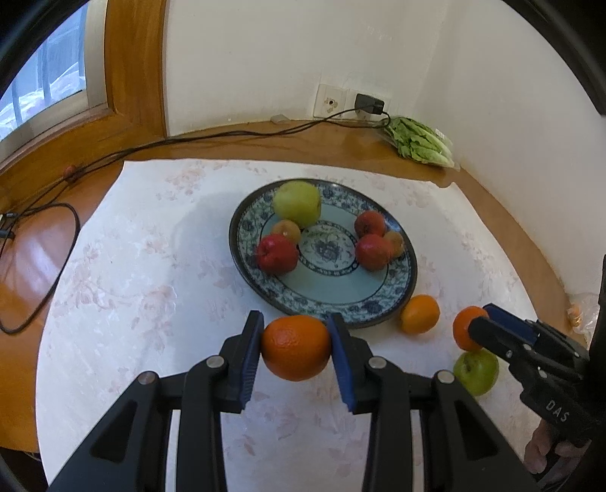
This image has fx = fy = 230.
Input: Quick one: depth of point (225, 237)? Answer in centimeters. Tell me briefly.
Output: Close to 20.4 centimetres.
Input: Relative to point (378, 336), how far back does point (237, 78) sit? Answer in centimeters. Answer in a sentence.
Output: It's 15.6 centimetres farther away.
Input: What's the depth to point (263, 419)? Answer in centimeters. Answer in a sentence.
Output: That's 12.0 centimetres.
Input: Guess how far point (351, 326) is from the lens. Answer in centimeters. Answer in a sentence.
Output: Its depth is about 15.1 centimetres.
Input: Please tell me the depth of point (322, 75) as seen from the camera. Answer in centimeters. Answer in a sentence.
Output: It's roughly 39.3 centimetres from the lens.
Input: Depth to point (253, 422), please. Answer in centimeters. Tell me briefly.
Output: About 11.7 centimetres from the camera.
